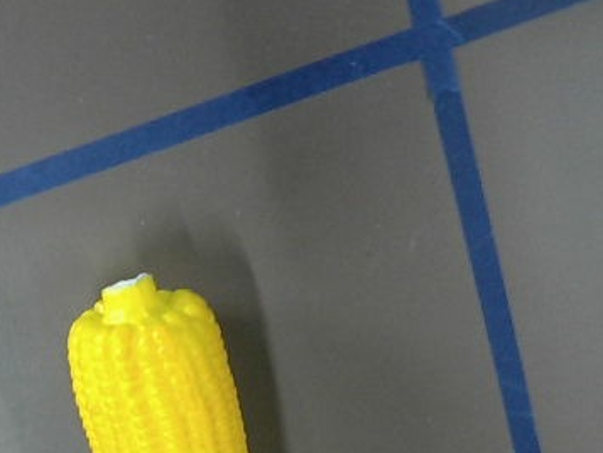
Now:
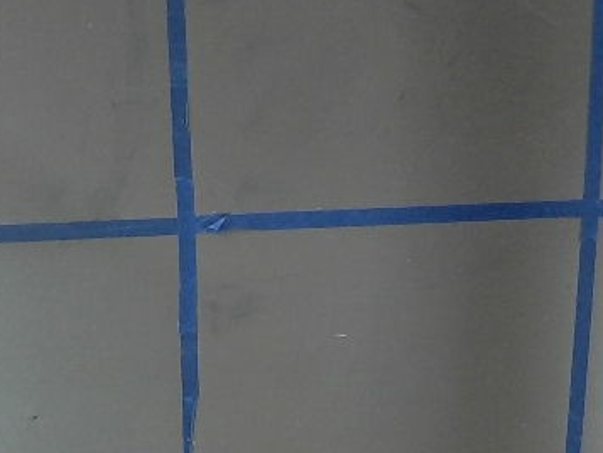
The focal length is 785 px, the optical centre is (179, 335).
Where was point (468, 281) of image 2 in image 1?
[257, 226]
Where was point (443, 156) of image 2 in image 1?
[138, 29]
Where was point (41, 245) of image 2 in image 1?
out of view
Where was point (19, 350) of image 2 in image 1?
out of view
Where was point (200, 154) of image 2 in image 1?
out of view
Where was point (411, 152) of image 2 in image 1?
[80, 41]
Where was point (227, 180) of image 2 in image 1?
out of view
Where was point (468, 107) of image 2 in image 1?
out of view
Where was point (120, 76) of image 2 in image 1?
out of view
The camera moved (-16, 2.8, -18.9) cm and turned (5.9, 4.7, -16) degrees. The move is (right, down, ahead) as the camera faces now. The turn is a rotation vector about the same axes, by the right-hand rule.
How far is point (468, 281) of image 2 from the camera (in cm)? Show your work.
In image 1: (257, 226)
Lens distortion: small
Corrected for the turn = (257, 226) rotated by (-5.9, -4.7, 16) degrees = (208, 323)
Shift in x = 208 - 468 = -260 px
Pixels from centre = 208 - 179 = 29 px
Depth = (focal length * move right - pixels from centre * move ahead) / shift = (785 * (-16) - 29 * (-18.9)) / (-260) = (-12560 - (-548.1)) / (-260) = -12011.9 / (-260) = 46.2 cm
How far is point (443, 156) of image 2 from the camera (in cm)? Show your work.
In image 1: (138, 29)
Lens distortion: small
Corrected for the turn = (138, 29) rotated by (-5.9, -4.7, 16) degrees = (149, 109)
Shift in x = 149 - 443 = -294 px
Pixels from centre = 149 - 179 = -30 px
Depth = (focal length * move right - pixels from centre * move ahead) / shift = (785 * (-16) - (-30) * (-18.9)) / (-294) = (-12560 - 567) / (-294) = -13127 / (-294) = 44.6 cm
